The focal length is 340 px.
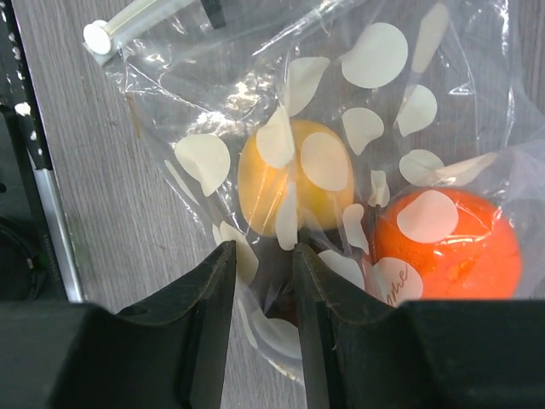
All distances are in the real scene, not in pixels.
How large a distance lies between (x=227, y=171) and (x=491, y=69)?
0.172 meters

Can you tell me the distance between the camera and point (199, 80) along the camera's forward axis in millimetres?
190

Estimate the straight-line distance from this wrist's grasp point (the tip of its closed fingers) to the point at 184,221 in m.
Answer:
0.090

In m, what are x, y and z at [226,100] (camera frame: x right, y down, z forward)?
(-0.023, -0.059, 0.183)

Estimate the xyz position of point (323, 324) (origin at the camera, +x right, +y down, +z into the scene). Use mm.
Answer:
(11, 22, 65)

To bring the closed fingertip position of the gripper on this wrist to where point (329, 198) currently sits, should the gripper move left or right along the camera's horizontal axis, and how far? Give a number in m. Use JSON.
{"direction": "right", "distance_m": 0.031}

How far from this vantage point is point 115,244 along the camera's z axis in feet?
0.741

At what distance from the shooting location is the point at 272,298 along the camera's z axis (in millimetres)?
145

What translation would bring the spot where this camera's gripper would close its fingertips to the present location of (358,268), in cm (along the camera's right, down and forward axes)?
(4.4, 1.0, 0.5)

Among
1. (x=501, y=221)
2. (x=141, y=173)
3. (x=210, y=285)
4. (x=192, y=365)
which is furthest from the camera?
(x=141, y=173)

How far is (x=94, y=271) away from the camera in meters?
0.232

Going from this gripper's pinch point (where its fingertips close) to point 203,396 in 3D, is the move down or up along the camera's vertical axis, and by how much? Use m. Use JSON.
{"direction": "down", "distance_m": 0.027}

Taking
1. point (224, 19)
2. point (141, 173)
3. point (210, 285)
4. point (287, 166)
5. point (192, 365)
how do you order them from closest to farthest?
point (192, 365) → point (210, 285) → point (287, 166) → point (224, 19) → point (141, 173)

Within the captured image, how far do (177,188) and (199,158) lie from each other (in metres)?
0.076

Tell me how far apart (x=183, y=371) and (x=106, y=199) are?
0.184 meters

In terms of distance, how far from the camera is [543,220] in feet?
0.702

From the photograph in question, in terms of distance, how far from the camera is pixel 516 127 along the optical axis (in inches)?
8.06

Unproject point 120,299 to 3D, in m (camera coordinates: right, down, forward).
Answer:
(-0.105, 0.065, 0.237)

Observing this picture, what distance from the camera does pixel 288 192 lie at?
138mm

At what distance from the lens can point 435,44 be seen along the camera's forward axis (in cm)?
19.1

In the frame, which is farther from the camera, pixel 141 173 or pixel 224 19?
pixel 141 173

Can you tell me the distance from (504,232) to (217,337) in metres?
0.148

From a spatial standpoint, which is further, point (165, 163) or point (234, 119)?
point (165, 163)

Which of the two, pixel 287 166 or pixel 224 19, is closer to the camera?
pixel 287 166

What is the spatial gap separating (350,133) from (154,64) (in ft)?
0.392

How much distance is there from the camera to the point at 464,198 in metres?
0.168

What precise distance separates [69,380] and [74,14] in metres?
0.222
